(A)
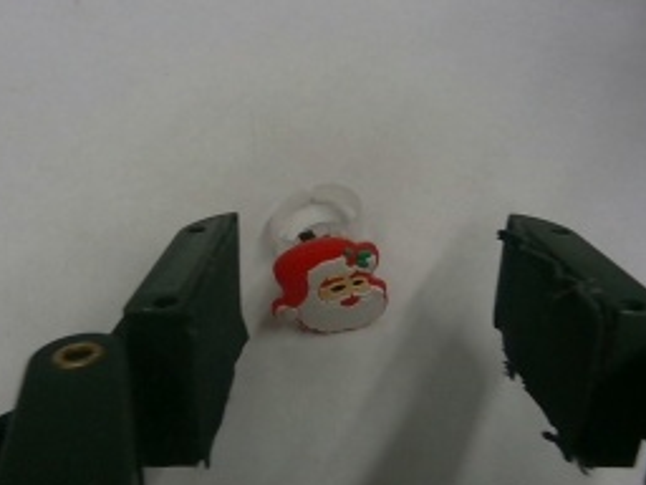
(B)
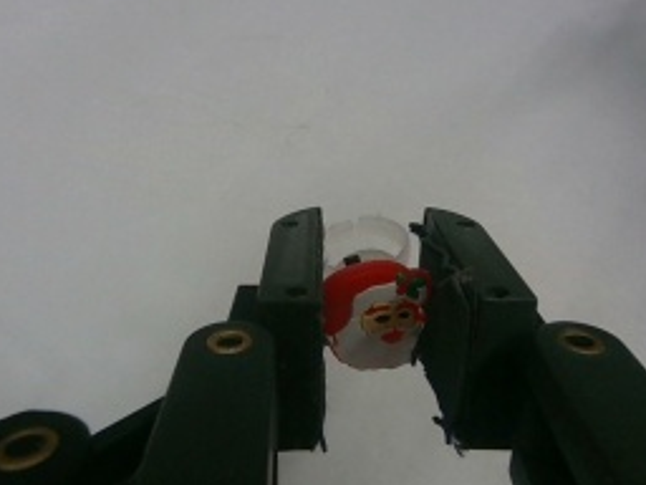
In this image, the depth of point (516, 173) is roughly 216mm.
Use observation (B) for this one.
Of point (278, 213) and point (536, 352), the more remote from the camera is point (278, 213).
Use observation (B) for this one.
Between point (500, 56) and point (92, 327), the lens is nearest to point (92, 327).
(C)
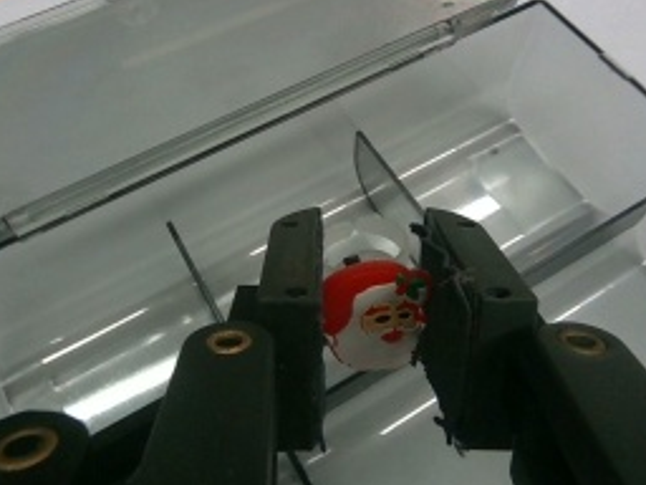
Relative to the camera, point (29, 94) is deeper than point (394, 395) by 46mm.
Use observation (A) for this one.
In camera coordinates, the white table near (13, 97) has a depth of 142mm.
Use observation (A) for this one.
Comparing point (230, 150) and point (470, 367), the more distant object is point (230, 150).
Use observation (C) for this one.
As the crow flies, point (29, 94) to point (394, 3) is 142mm.
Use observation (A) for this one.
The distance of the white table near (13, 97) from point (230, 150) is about 60mm.
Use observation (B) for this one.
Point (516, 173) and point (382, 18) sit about 107mm from each other.
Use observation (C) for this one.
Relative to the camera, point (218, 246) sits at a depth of 168mm.
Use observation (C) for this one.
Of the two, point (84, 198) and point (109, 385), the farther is point (109, 385).
